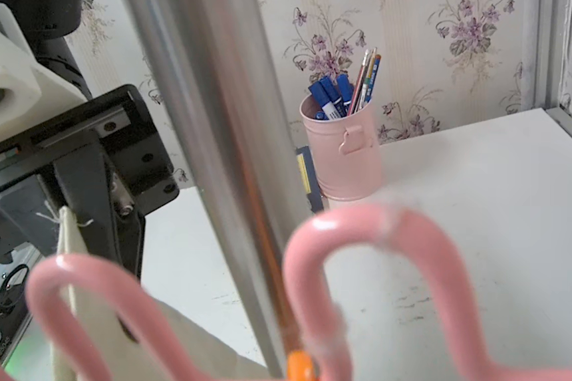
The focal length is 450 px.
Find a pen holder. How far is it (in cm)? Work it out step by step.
Location: (342, 139)
Edges: (310, 150), (377, 142)
Span in the image = √((377 − 310)² + (150 − 142)²) = 67 px
Real span ≈ 8.4 cm
Distance = focal length × real span ÷ span in the image = 450 × 8.4 ÷ 67 = 56.4 cm
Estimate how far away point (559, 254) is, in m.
0.445
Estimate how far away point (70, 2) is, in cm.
24.3
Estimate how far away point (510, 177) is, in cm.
55.1
